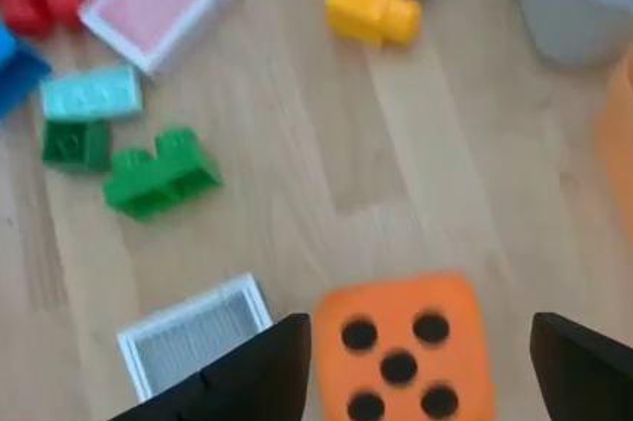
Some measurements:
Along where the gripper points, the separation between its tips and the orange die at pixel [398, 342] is 0.089 meters.
